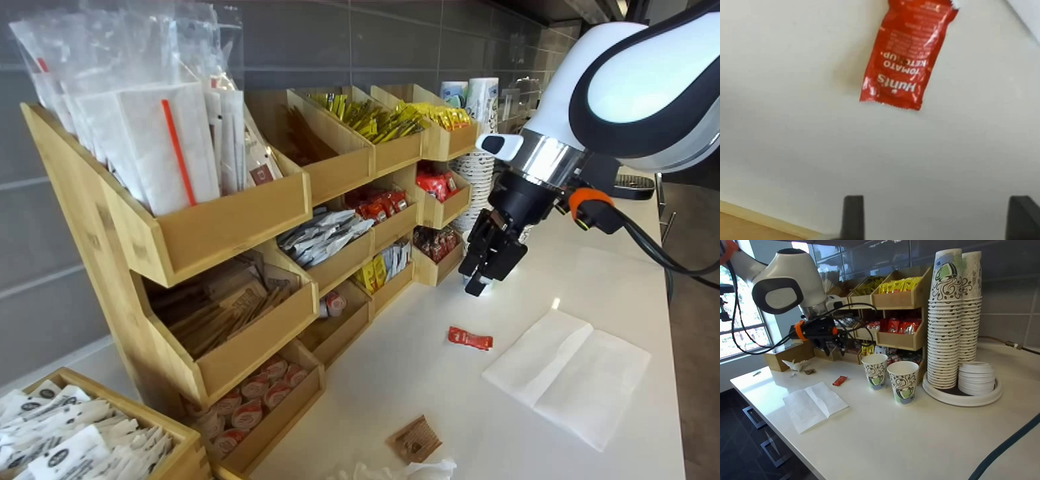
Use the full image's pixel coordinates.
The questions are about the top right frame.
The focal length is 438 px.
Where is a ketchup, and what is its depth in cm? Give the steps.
Pixel: (909, 44)
Edge pixels: (875, 37), (938, 55)
Apparent size = sqrt((938 - 875)^2 + (55 - 37)^2) = 66 px
Physical size ≈ 3.4 cm
Depth = focal length * physical size / apparent size = 438 * 3.4 / 66 = 22.6 cm
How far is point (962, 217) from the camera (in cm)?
32.2
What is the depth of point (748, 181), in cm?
28.7
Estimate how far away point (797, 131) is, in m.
0.26
